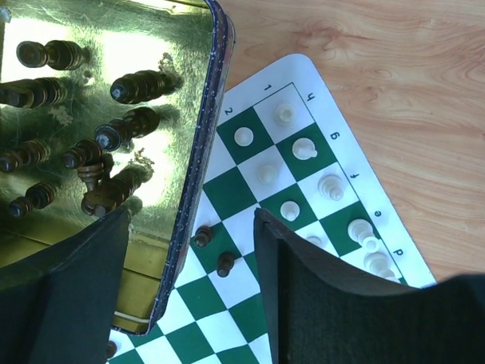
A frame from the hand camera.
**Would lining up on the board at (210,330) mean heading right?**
yep

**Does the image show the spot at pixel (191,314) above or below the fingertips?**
below

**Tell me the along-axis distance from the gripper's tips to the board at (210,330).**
15 mm

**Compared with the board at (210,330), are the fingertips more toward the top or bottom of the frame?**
top

